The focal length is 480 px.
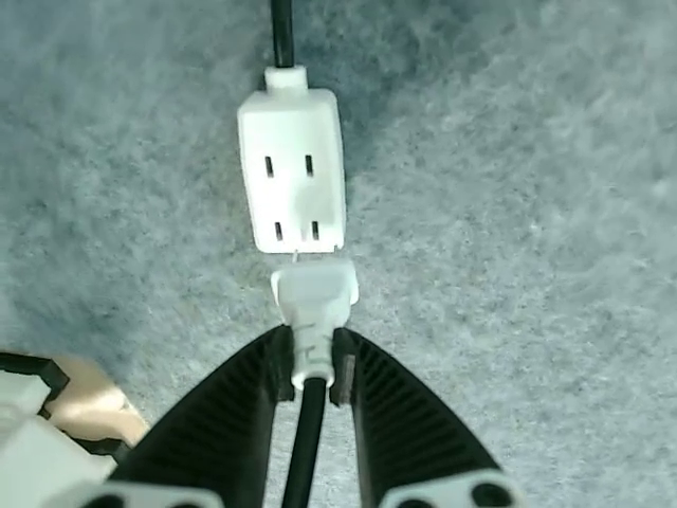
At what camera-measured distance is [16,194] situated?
0.575 feet

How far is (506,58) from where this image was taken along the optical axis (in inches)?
5.63

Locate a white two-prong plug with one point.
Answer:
(314, 293)

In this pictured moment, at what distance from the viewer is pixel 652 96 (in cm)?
14.5

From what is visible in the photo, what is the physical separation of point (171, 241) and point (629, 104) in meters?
0.162

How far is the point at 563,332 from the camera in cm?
18.4

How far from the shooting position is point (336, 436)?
21.9 centimetres

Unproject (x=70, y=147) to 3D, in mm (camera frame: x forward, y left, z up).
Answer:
(166, 97, 37)

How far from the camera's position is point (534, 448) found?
0.212 meters

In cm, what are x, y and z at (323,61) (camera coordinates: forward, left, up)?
(14.7, 0.9, 5.9)

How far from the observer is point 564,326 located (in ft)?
0.600

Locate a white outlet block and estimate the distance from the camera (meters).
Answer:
[291, 168], 0.141 meters

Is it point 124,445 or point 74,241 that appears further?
point 124,445

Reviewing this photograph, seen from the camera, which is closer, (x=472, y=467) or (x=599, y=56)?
(x=472, y=467)

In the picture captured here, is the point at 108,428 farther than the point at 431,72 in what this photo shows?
Yes

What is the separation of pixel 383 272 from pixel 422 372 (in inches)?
1.94

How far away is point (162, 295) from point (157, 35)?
96 millimetres

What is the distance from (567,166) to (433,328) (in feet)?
0.249

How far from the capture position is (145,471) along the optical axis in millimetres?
78
